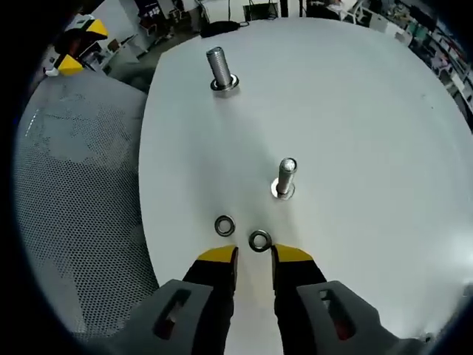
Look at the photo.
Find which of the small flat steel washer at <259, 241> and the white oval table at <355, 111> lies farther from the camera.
Of the small flat steel washer at <259, 241> and the white oval table at <355, 111>, the more remote from the camera is the white oval table.
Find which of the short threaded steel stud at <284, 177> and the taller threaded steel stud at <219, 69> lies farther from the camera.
Of the short threaded steel stud at <284, 177> and the taller threaded steel stud at <219, 69>, the more remote from the camera is the taller threaded steel stud.
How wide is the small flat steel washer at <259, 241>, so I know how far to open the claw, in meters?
A gripper closing on the small flat steel washer at <259, 241> needs an opening of about 0.02 m.
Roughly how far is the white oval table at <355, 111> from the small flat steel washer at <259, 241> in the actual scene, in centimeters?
The vector from the white oval table at <355, 111> to the small flat steel washer at <259, 241> has a length of 19 cm.
